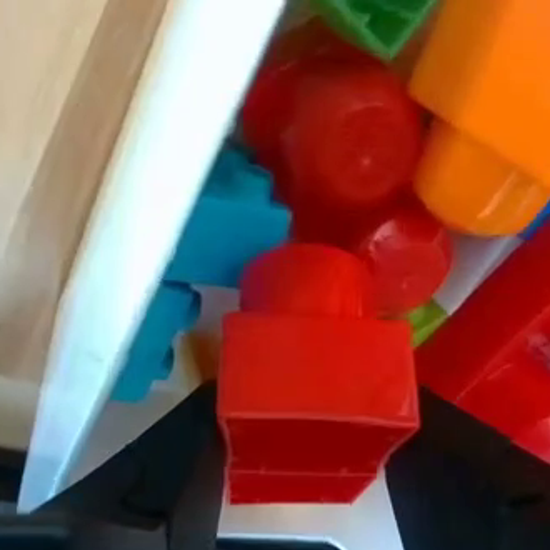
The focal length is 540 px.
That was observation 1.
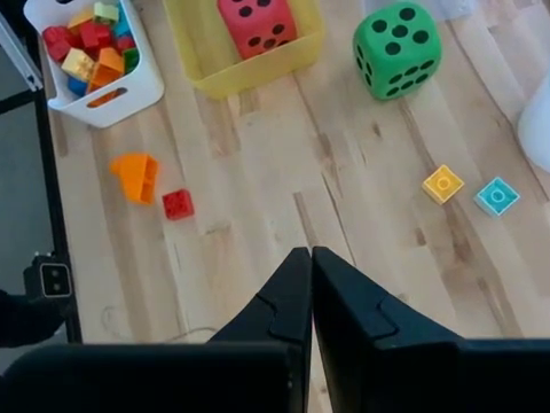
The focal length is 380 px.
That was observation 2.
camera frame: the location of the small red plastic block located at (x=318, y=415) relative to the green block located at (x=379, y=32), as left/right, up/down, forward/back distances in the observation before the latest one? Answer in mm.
Left: 11 mm, down: 60 mm, back: 8 mm
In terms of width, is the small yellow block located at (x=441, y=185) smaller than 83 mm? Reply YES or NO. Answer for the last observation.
YES
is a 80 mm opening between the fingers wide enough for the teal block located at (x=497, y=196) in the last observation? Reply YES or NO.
YES
